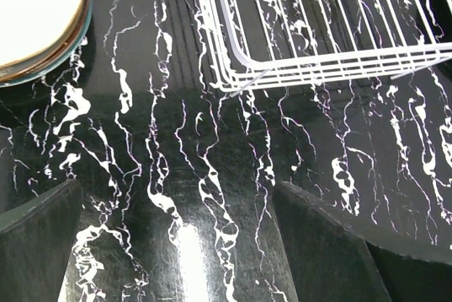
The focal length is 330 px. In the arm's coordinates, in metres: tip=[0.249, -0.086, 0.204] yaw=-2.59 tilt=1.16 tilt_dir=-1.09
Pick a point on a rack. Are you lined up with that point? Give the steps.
Rack: pixel (312, 13)
Where the gripper would land if lowered vertically: (145, 220)
Offset right in the image ≈ 0.212 m
Offset up in the image ≈ 0.281 m
Image right, in the arm's axes = (cos(yaw), sin(yaw)) = (cos(-2.59), sin(-2.59)) = (-0.852, -0.524)
Image up, in the arm's axes = (-sin(yaw), cos(yaw)) = (0.524, -0.852)
Move = offset right × image right + offset up × image up = 0.212 × (-0.852, -0.524) + 0.281 × (0.524, -0.852) = (-0.033, -0.351) m
New position = tip + move = (0.249, -0.086) + (-0.033, -0.351) = (0.216, -0.437) m
Length of the move = √((-0.033)² + (-0.351)²) = 0.353 m
Lined up (within 0.02 m)? 0.353 ≥ 0.02, so no
